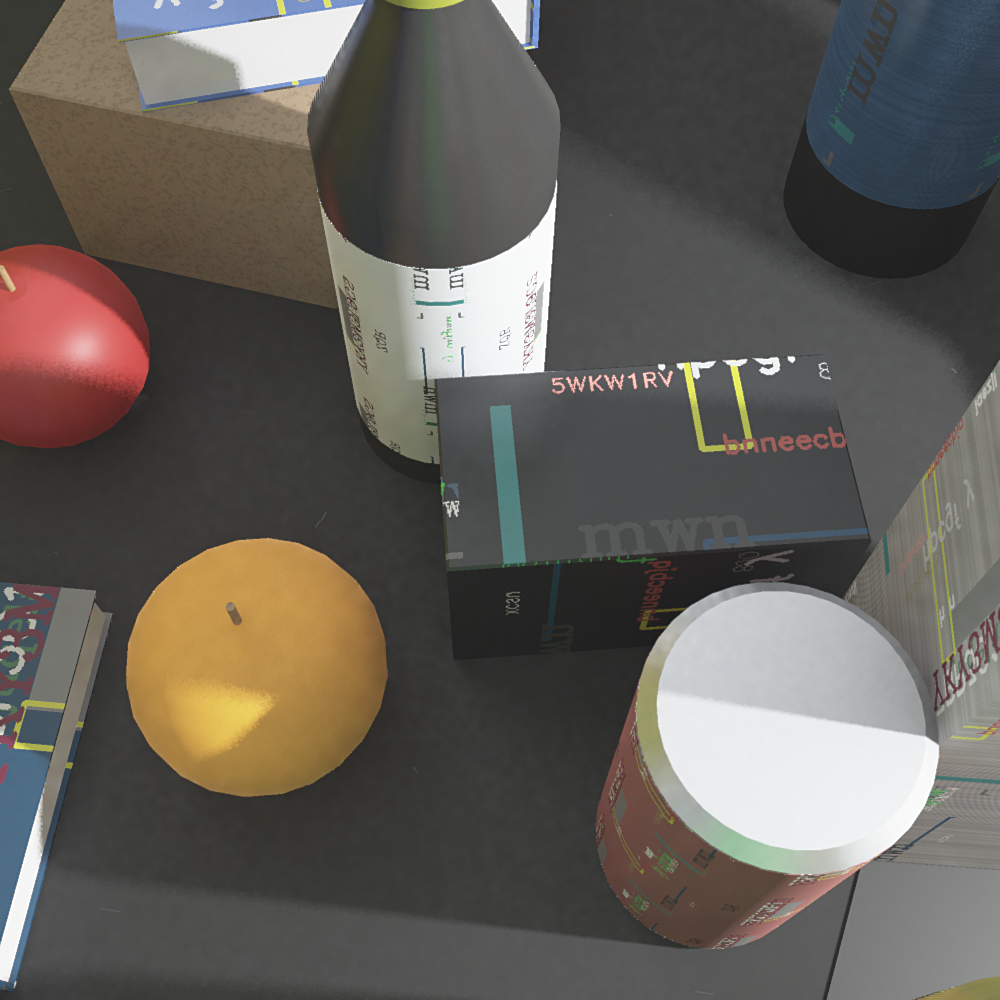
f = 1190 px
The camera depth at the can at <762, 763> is 9.9 inches.
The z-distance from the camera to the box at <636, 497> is 13.3 inches.
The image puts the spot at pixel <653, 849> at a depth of 11.2 inches.
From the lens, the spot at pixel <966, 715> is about 9.6 inches away.
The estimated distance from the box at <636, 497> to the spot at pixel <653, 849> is 4.0 inches.
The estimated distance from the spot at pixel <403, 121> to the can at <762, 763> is 6.7 inches.
